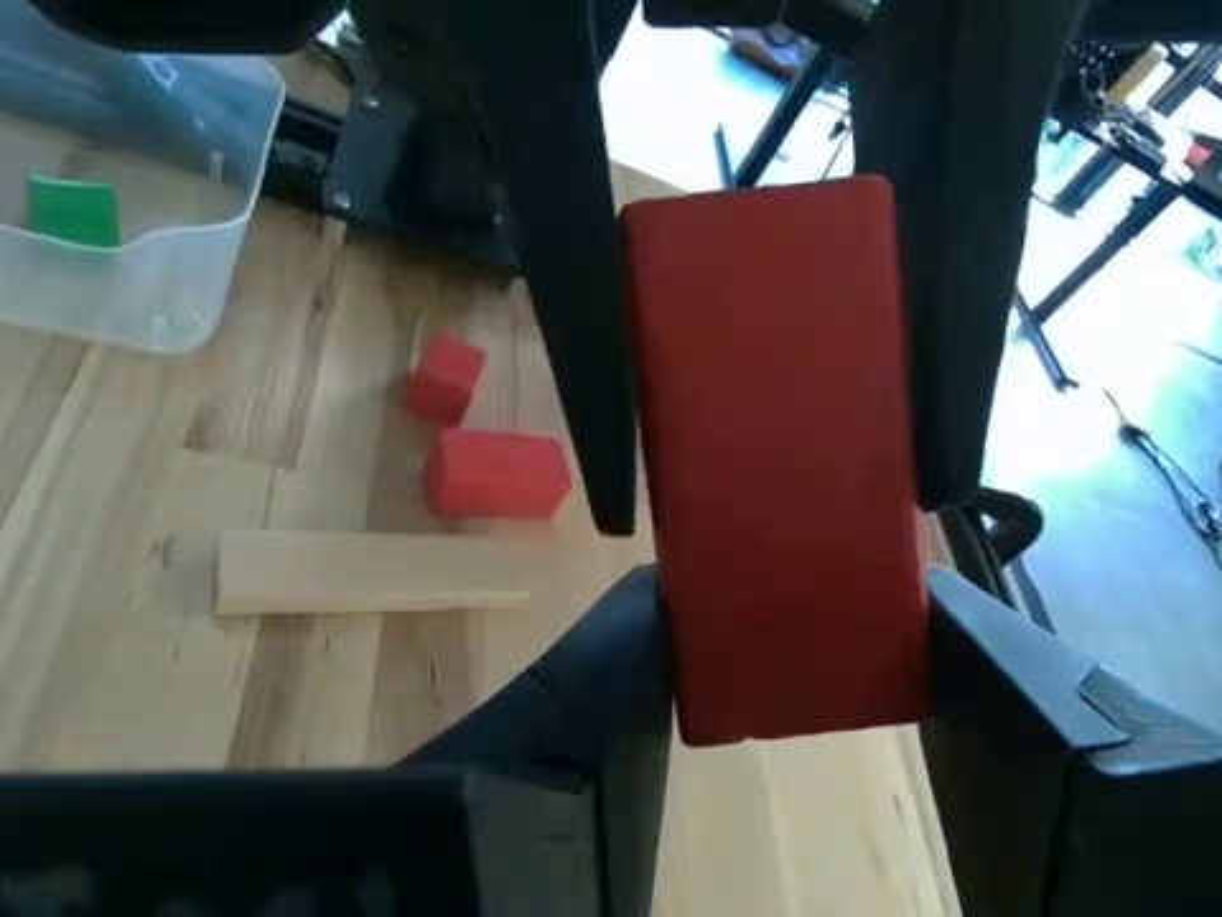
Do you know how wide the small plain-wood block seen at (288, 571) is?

My estimate is 3.4 cm.

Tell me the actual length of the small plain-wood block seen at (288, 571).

That's around 13.0 cm.

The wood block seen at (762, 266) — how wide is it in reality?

Maybe 2.8 cm.

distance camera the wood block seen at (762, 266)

That's 8.6 cm.

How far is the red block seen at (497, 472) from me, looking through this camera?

38.6 cm.

